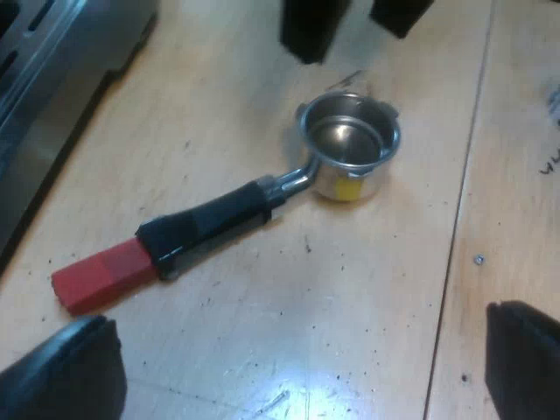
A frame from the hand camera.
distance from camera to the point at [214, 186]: 12.7 in
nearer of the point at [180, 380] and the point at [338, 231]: the point at [180, 380]
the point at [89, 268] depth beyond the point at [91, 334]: 6.6 in
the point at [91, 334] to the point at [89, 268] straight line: 7.0 in
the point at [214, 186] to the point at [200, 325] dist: 3.4 in
